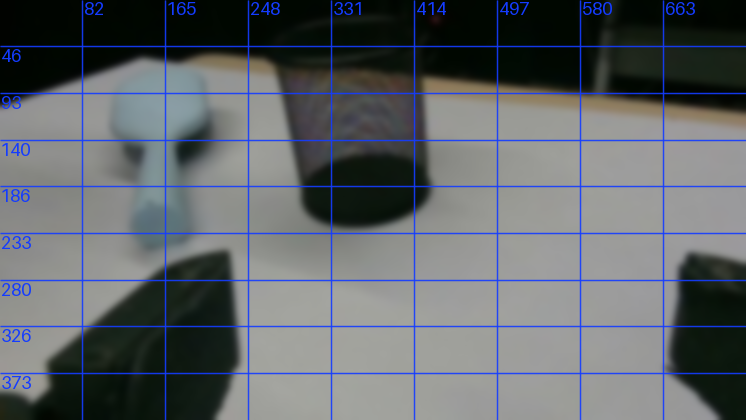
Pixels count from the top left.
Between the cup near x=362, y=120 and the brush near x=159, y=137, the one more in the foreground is the cup.
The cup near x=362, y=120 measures 8 centimeters across.
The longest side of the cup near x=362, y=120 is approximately 13 centimeters.
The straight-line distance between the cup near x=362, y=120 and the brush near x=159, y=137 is 17 centimeters.
